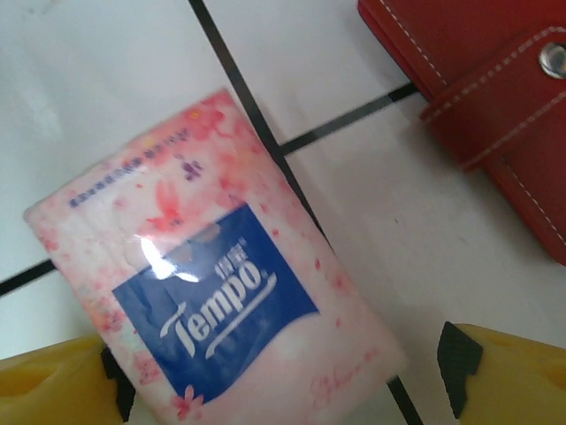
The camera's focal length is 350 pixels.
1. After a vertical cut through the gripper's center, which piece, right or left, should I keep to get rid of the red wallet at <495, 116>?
left
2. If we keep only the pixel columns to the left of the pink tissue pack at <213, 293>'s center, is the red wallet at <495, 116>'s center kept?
no
